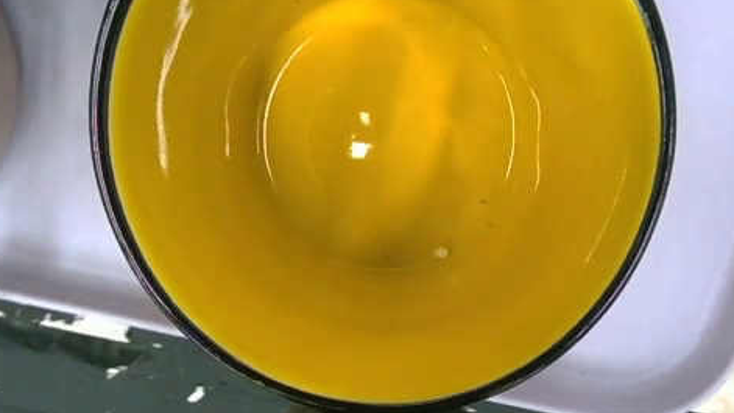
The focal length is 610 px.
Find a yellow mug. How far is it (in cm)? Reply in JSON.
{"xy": [382, 137], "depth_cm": 13.5}
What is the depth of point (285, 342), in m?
0.110
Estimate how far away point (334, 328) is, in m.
0.119
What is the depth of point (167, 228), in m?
0.104
